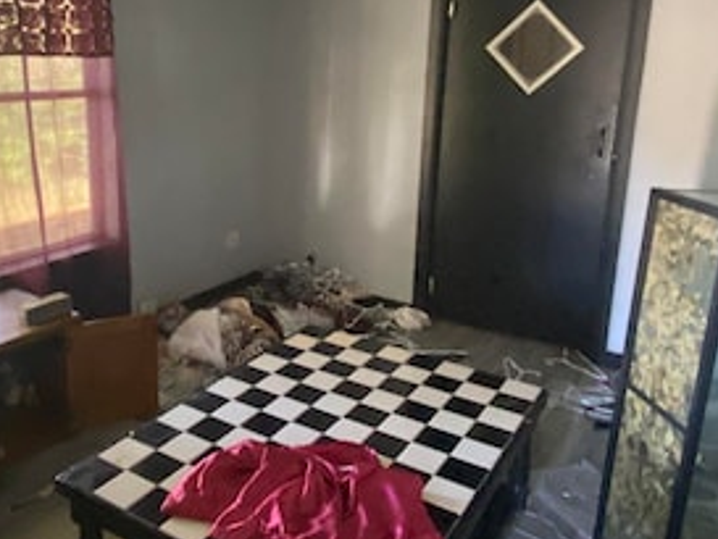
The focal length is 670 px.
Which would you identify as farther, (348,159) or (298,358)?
(348,159)

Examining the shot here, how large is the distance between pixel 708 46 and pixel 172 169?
2.57 meters

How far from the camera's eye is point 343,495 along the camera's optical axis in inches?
65.3

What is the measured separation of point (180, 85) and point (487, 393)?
2189mm

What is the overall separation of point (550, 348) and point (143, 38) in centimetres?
259

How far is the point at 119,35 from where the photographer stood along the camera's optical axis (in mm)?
2947

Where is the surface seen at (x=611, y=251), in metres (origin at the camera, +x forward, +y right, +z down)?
(3.36, 1.17, -0.11)

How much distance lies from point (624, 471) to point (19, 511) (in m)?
1.87

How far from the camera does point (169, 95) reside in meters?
3.31

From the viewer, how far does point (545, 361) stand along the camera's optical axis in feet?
11.5

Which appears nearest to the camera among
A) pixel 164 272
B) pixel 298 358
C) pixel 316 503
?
pixel 316 503

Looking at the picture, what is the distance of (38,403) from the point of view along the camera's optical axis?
8.21ft

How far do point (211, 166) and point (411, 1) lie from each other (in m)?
1.42

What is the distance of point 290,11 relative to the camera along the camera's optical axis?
12.7ft

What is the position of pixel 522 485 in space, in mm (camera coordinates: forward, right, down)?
(2395, 517, 696)

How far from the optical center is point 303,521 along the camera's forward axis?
1.58 m

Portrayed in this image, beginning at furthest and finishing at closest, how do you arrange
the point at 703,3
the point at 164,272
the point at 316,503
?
the point at 164,272 → the point at 703,3 → the point at 316,503

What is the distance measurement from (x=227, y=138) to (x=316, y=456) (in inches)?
95.7

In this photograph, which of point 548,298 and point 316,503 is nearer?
point 316,503

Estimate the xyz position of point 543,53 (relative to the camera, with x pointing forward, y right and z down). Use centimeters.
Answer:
(328, 87, -107)

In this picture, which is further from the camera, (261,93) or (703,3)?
(261,93)

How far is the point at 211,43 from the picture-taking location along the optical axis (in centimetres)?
349

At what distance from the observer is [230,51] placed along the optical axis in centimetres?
364
